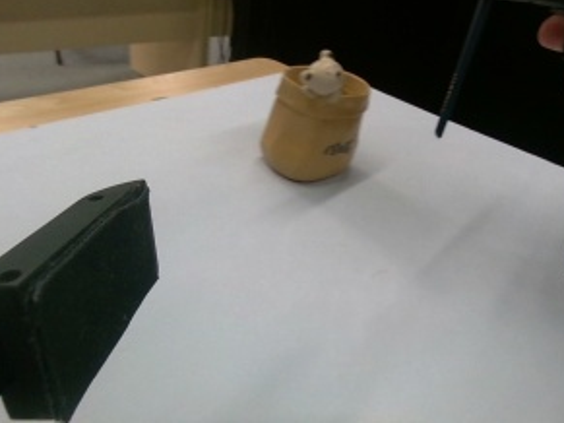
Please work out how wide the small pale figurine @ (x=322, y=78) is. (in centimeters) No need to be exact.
~3 cm

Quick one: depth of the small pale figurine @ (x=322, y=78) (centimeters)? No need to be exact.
~30 cm

